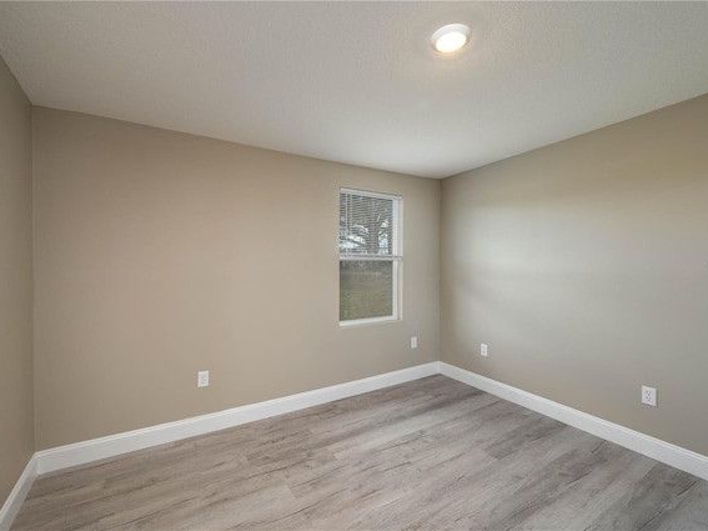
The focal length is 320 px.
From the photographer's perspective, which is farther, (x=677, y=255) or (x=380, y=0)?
(x=677, y=255)

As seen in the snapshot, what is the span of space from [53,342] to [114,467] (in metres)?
0.92

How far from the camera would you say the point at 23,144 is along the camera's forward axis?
6.29 feet

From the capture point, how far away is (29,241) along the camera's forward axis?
2010 mm

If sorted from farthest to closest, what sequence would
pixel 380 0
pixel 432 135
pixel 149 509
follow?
pixel 432 135
pixel 149 509
pixel 380 0

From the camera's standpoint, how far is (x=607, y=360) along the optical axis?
2487 mm

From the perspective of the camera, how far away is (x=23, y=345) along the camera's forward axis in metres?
1.90

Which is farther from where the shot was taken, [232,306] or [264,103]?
[232,306]

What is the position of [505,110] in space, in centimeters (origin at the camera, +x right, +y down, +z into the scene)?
(103, -105, 219)

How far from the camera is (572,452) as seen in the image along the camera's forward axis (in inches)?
91.2

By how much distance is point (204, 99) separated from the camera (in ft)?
6.65

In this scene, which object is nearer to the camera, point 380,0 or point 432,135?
point 380,0

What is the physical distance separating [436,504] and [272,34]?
259cm

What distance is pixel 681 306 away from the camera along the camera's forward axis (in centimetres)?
214

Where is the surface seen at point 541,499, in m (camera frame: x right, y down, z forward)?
(1.09, 1.36, 1.87)

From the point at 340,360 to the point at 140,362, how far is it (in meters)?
1.71

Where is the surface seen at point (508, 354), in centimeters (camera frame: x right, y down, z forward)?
(154, 88, 320)

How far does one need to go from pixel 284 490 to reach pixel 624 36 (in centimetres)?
298

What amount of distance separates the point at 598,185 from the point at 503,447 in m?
2.15

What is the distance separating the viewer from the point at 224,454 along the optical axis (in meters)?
2.30

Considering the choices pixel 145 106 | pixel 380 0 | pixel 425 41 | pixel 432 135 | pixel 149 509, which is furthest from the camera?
pixel 432 135

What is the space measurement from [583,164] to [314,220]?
235cm

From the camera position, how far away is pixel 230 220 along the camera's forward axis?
8.85 feet
